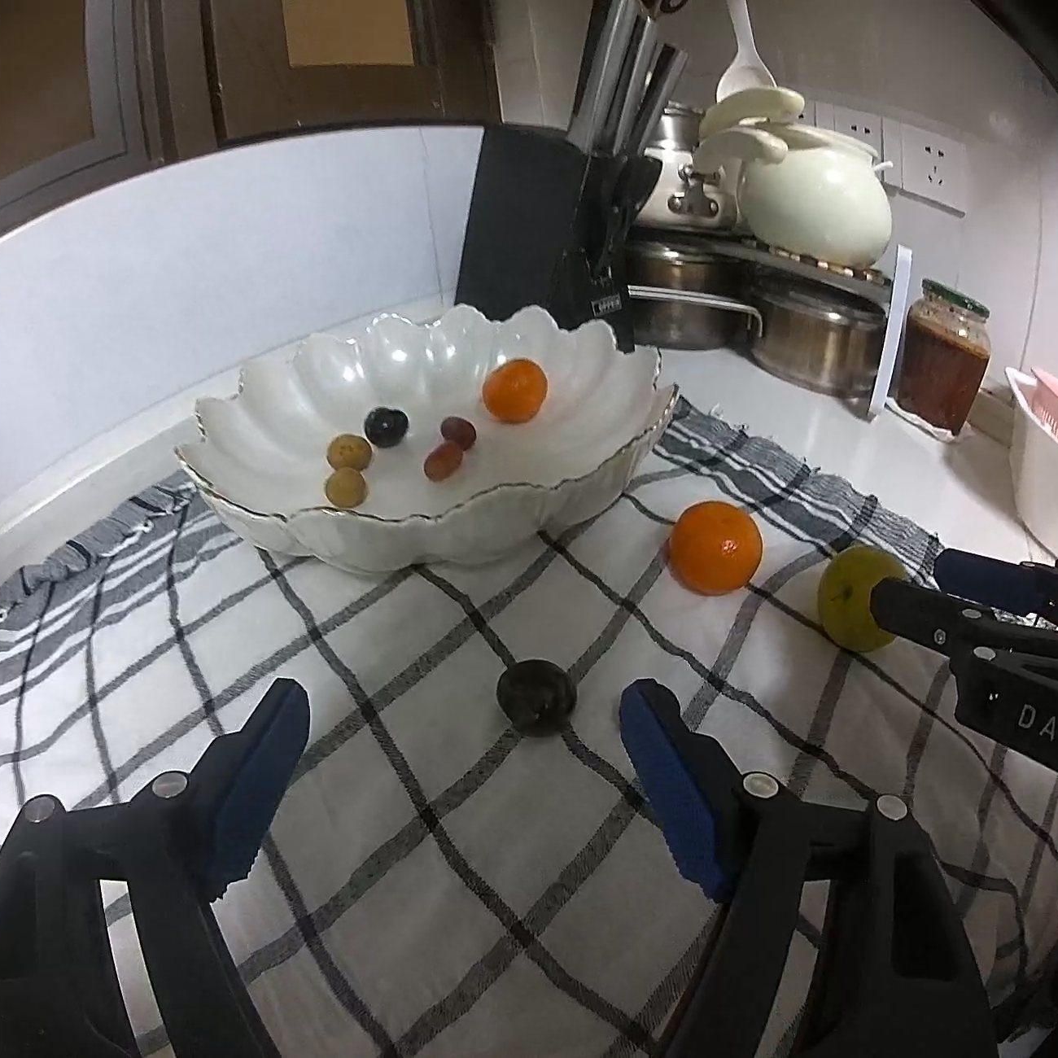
On a mirror-reversed display of this view, which side of the yellow-green fruit at (849, 591) would the dark fruit at (537, 698) show up on, right or left?
Answer: Right.
To look directly at the white scalloped bowl at (242, 400), should a person sharing the camera's viewpoint turn right or left?
Answer: Left.
Is it accurate to tell a viewer of this photo that the black knife block at (552, 237) sits on the right side of the yellow-green fruit at (849, 591)?
Answer: No.
Suppose someone insists the yellow-green fruit at (849, 591) is not closer to the camera than the black knife block at (552, 237). Are they wrong or right?
Answer: Wrong.
